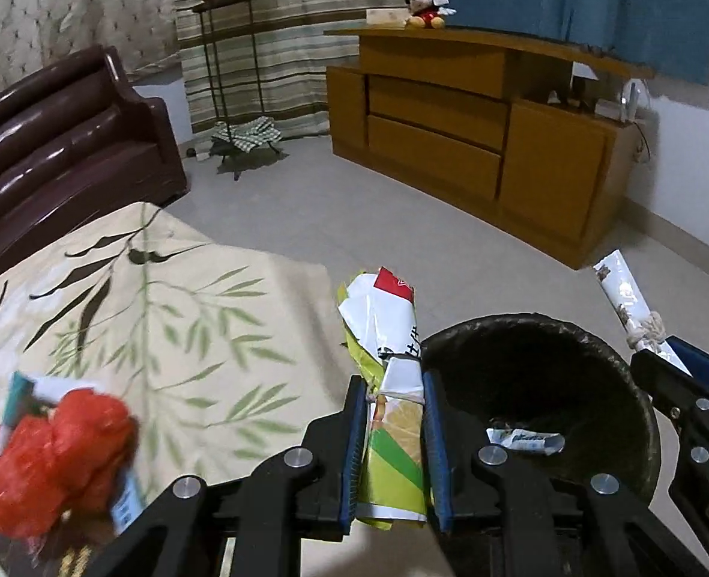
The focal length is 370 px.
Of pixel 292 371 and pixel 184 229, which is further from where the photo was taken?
pixel 184 229

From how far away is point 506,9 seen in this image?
45.43 inches

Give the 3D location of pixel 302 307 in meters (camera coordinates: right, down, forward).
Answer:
(-0.032, 0.012, 0.230)

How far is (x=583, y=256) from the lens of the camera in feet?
3.436

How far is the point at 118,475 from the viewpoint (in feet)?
0.443

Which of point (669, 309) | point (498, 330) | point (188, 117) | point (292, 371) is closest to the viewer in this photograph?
point (292, 371)

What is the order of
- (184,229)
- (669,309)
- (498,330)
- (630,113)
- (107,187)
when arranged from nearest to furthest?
(498,330)
(184,229)
(630,113)
(669,309)
(107,187)

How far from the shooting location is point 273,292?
0.749 ft

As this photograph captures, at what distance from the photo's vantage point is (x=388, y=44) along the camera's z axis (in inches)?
45.30

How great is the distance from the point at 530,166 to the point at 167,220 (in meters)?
1.029

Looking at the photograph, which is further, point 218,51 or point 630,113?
point 218,51

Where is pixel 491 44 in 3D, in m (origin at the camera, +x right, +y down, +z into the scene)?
(0.374, -0.710, 0.838)

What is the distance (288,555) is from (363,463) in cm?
4.0

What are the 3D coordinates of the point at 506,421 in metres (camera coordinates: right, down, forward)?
(0.171, 0.152, 0.378)

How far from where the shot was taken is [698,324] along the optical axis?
32.60 inches

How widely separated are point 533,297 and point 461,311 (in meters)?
0.237

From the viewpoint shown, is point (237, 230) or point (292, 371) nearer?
point (292, 371)

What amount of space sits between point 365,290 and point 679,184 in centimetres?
159.3

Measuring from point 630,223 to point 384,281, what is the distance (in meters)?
1.648

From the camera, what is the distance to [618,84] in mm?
1011

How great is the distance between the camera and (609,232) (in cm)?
122.0

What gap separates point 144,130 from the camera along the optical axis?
1486 millimetres

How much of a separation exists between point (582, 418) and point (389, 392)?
30.7 cm
